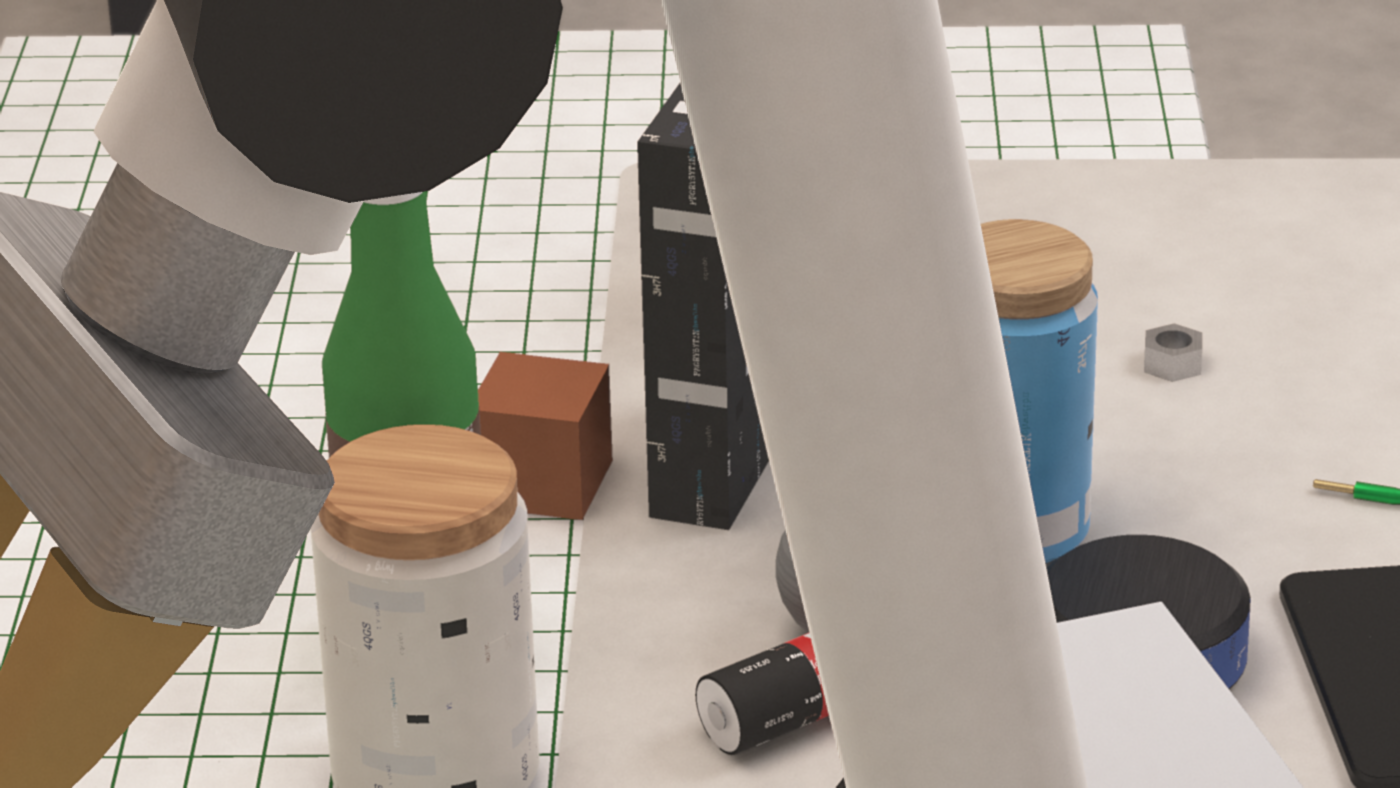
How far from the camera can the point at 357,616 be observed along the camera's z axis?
4.807ft

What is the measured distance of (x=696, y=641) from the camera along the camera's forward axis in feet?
5.304

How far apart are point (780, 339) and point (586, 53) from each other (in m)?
1.009

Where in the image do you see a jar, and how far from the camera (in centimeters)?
(426, 613), 145.7 centimeters

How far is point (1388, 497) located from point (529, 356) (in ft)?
1.220

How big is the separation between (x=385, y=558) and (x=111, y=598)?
1.433 ft

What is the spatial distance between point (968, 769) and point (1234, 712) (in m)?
0.271

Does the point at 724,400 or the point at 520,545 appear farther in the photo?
the point at 724,400

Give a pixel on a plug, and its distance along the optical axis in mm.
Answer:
[1363,491], 1693 mm

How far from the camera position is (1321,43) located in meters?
3.445

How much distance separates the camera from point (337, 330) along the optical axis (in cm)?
153.0

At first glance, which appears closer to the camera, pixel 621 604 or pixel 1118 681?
pixel 1118 681

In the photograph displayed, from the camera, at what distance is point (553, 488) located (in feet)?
5.549

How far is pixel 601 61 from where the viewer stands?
2078 millimetres

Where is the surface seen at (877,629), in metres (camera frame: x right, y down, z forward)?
(0.051, 0.068, 1.144)

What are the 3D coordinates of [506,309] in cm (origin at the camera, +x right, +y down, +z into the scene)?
(-9.0, -3.9, 185.6)

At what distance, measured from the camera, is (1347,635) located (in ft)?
5.238

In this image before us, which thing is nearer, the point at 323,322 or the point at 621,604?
the point at 621,604

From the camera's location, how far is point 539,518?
170.1 centimetres
